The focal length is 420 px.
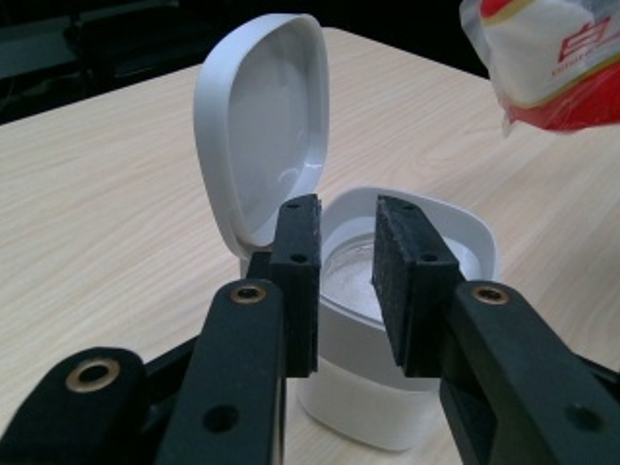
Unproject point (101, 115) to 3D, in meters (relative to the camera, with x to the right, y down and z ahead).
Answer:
(-0.223, -0.126, 0.452)

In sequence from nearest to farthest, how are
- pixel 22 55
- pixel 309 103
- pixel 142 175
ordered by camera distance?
pixel 309 103
pixel 142 175
pixel 22 55

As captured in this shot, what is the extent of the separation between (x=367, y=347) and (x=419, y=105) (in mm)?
391

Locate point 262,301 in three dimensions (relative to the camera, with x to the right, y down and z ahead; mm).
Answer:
(-8, 12, 72)

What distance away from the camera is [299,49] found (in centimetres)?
16.3

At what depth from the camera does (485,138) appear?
0.425m

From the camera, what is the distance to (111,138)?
1.369 feet

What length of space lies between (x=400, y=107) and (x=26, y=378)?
1.360ft

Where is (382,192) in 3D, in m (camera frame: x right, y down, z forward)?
(0.033, -0.018, 0.192)

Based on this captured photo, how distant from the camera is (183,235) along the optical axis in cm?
31.7

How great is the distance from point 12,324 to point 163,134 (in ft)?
0.749

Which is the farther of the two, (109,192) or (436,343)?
(109,192)

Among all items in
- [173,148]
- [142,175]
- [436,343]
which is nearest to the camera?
[436,343]

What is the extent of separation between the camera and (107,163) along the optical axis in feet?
1.264

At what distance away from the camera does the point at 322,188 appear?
358 millimetres

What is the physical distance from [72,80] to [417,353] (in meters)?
2.063

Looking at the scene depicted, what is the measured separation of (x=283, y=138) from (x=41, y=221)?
252 mm

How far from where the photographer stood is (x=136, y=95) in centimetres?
48.7

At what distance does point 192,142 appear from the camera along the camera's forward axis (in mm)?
412

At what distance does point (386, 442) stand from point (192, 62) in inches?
46.74

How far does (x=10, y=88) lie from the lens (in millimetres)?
1527

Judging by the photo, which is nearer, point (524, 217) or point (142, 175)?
point (524, 217)
